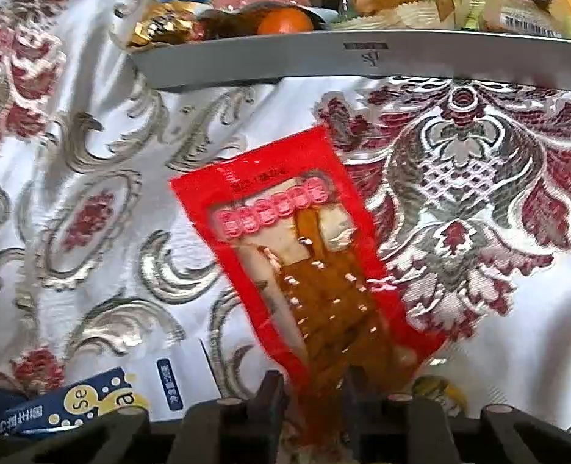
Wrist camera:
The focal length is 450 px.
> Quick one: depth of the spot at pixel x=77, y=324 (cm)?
21.2
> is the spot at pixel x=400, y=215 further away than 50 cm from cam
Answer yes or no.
No
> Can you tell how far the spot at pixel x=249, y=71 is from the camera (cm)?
27.1
